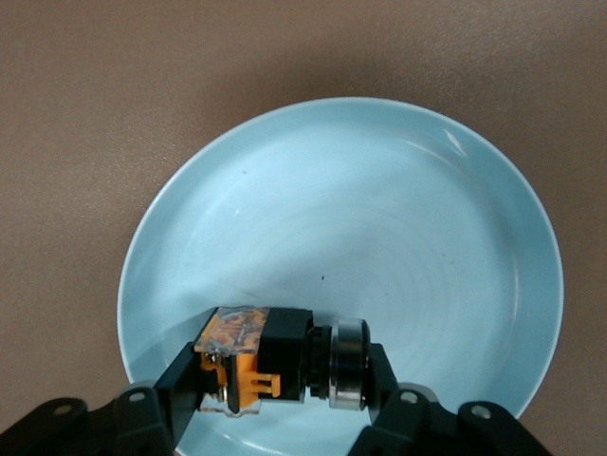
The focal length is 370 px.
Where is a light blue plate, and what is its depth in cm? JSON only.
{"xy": [372, 209], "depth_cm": 15.5}
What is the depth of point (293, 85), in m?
0.15
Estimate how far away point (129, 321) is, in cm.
14.6
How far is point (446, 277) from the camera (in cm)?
16.6
